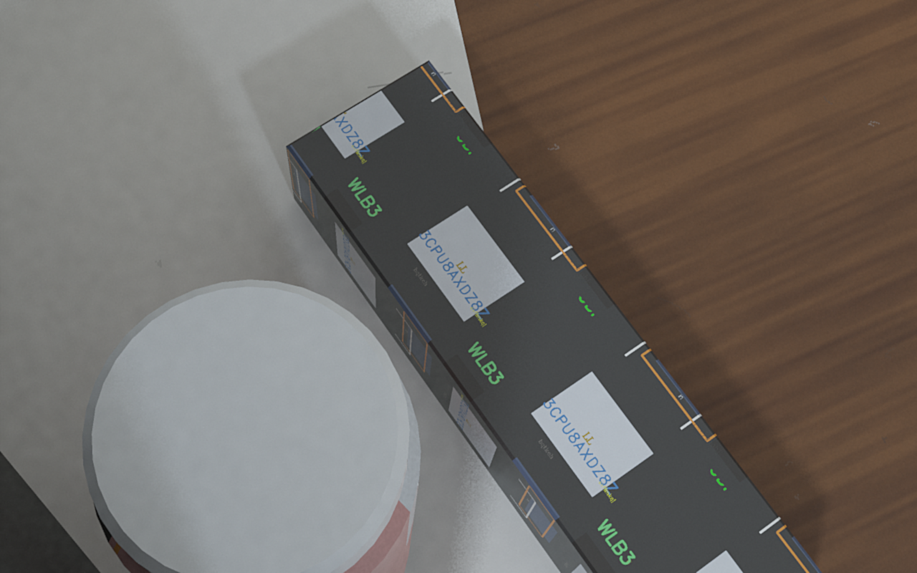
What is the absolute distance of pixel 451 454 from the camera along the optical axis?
1.181 feet

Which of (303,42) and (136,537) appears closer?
(136,537)

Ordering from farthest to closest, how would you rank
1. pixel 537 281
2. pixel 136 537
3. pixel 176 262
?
pixel 176 262 → pixel 537 281 → pixel 136 537

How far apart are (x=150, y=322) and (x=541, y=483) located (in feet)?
0.389

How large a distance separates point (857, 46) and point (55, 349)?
246mm

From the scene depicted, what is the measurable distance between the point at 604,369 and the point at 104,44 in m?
0.175

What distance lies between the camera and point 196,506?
228 mm

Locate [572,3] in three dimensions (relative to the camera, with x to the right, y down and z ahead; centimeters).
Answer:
(3.4, -8.4, 40.8)

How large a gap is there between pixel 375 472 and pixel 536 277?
4.62 inches

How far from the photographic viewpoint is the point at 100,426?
0.231 meters

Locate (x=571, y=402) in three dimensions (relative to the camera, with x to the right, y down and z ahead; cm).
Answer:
(2.7, 2.8, 32.9)

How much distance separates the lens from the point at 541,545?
352 mm

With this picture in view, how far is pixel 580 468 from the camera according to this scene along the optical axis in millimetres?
324

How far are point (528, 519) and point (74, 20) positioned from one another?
0.193 metres

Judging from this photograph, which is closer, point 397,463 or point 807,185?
point 397,463

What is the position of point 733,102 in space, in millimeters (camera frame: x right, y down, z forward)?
(80, -54, 400)

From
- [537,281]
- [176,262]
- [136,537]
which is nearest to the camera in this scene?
[136,537]

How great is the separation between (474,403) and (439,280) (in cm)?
3.2

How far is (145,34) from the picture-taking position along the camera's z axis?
1.296 ft

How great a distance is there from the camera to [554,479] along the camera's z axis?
0.322 metres

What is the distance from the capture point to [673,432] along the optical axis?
32.8cm

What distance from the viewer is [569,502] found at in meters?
0.321
